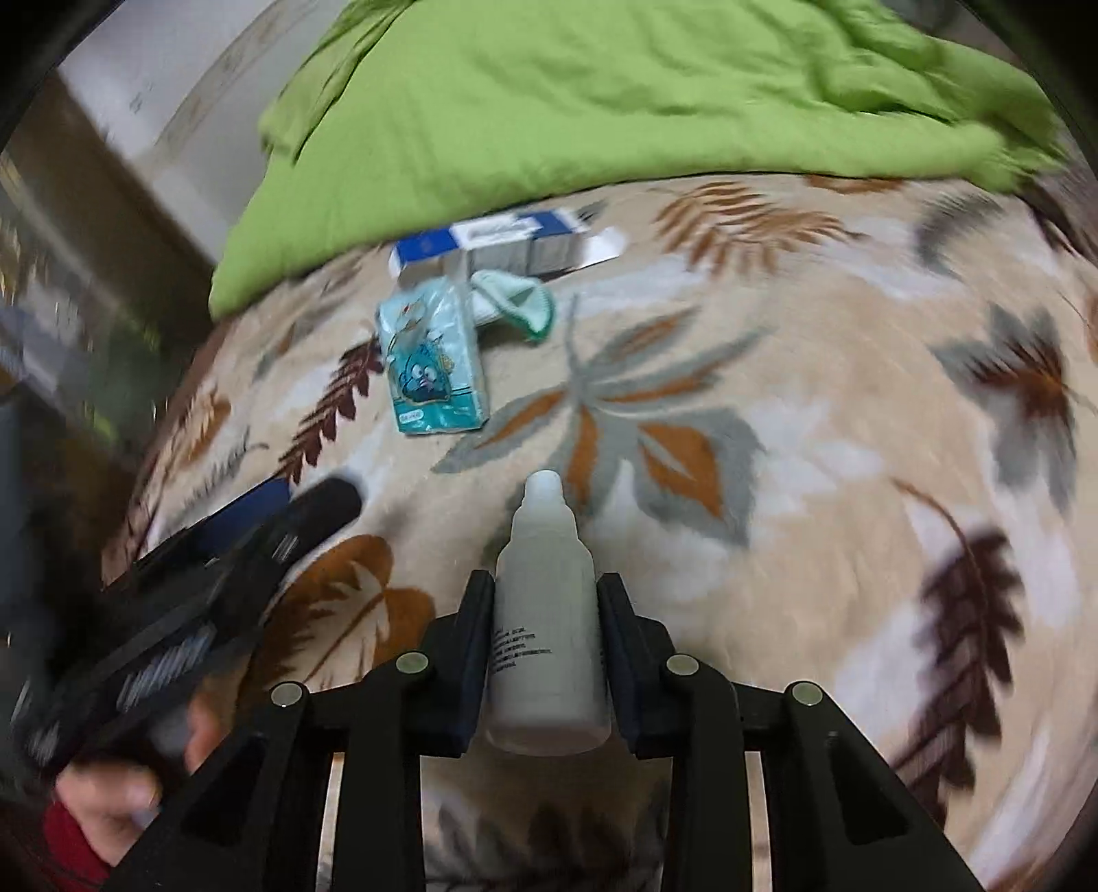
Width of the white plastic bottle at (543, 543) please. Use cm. Approx. 2.7 cm
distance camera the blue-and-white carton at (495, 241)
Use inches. Approx. 8.1 in
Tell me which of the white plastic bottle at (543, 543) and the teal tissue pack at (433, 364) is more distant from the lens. The teal tissue pack
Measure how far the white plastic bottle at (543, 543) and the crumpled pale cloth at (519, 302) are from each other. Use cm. Approx. 14.3 cm
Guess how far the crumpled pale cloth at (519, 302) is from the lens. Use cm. Approx. 20.8 cm
